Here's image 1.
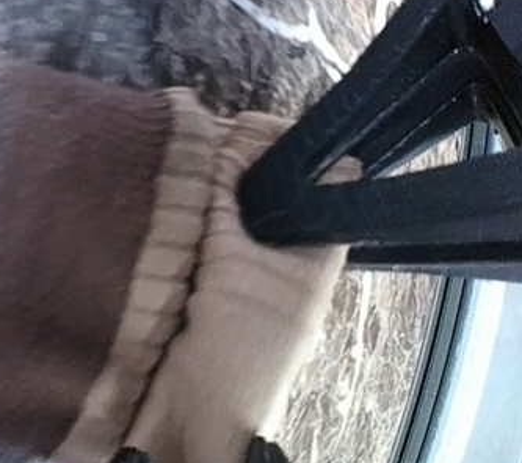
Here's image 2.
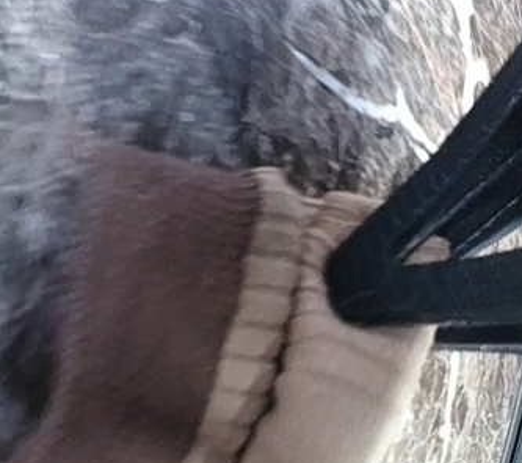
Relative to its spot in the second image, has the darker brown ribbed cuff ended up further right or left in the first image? left
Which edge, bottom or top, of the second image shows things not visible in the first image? top
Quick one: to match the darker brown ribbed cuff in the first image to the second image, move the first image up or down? down
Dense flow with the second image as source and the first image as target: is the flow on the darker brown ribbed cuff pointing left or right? left
